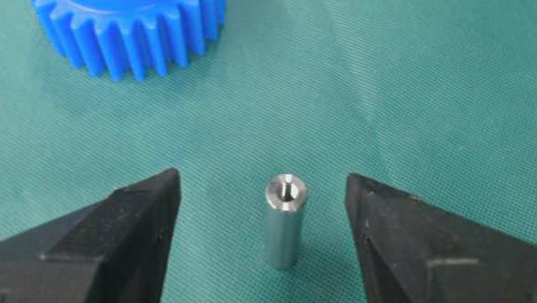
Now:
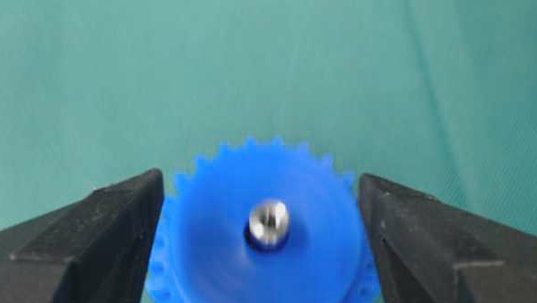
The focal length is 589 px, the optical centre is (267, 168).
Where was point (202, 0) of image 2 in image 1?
out of view
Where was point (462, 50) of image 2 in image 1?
out of view
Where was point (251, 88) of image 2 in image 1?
out of view
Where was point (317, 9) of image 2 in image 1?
out of view
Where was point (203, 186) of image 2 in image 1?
out of view
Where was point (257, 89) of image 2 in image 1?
out of view
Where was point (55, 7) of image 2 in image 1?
out of view
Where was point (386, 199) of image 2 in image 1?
on the gripper
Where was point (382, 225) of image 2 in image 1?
on the gripper
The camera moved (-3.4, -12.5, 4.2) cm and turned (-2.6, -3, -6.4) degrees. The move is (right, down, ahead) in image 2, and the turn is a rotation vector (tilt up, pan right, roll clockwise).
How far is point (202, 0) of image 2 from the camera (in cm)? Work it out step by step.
In image 1: out of view, so can't triangulate
Depth by eye ≈ 27.0 cm
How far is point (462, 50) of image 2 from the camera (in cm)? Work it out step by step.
In image 1: out of view, so can't triangulate
Depth by eye ≈ 26.1 cm
